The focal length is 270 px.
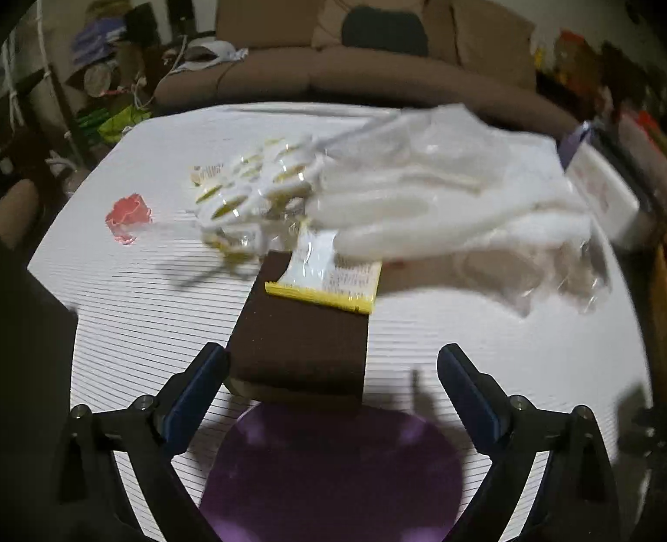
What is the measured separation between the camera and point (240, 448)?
0.113m

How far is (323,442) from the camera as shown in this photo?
0.389 ft

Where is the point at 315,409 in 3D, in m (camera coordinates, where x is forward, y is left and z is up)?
(0.127, 0.010, -0.073)

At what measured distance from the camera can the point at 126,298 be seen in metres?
0.181

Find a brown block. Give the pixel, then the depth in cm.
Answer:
(303, 334), 12.7 cm

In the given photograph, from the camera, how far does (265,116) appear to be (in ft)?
1.188

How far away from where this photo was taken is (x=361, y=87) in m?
0.732

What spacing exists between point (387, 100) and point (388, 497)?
971mm

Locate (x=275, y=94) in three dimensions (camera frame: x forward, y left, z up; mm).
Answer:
(750, 195, 599)

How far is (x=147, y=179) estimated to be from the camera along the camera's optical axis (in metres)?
0.278

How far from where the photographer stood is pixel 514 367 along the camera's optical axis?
0.511 ft

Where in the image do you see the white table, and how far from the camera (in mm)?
[485, 339], 170 mm

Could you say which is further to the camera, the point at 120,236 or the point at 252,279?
the point at 120,236

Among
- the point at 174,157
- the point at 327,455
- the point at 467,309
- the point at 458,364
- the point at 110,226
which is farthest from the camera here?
the point at 174,157

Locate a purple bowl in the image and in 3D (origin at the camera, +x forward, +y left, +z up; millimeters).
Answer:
[334,482], at (104, -1, -106)

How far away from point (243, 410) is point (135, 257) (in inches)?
7.07

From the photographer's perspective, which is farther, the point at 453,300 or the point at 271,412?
the point at 453,300

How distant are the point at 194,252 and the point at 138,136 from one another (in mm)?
381

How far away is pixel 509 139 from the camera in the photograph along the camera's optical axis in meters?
0.335

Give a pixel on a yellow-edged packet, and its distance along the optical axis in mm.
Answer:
(334,278), 140 mm
